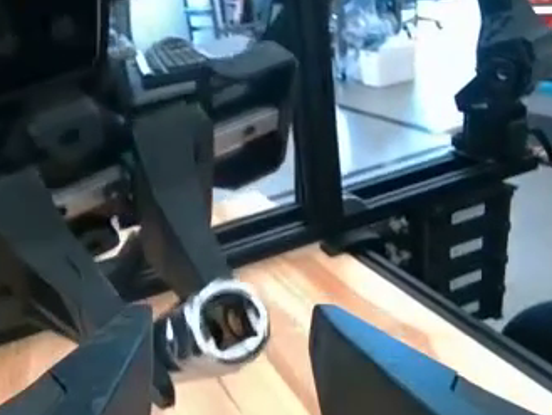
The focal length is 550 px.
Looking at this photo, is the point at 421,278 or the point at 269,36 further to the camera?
the point at 421,278

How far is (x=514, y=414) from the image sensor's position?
0.226ft

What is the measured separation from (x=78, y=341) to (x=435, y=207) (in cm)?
53.1

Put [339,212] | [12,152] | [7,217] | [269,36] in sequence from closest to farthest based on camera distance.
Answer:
1. [7,217]
2. [12,152]
3. [269,36]
4. [339,212]

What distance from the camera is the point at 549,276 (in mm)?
1754

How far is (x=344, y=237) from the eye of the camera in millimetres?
572

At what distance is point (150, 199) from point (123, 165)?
0.086 feet

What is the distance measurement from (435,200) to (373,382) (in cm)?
57.0

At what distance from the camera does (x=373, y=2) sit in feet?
12.665

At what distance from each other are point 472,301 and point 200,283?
60.4cm

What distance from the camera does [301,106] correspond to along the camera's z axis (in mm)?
535

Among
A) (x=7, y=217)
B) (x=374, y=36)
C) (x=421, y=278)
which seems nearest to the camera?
(x=7, y=217)

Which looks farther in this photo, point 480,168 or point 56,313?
point 480,168

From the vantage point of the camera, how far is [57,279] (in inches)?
5.60

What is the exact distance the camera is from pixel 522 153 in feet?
2.183

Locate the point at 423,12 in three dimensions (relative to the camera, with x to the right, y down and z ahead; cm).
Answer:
(97.1, -130.7, 394.0)

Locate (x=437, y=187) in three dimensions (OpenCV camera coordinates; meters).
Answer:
(0.172, -0.021, 0.628)

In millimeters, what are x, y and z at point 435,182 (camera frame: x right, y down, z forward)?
(174, -27, 645)

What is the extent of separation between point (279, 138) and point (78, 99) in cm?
8.9

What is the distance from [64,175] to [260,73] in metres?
0.078

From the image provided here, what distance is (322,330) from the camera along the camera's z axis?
10.1cm

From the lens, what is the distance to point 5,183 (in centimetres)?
14.6
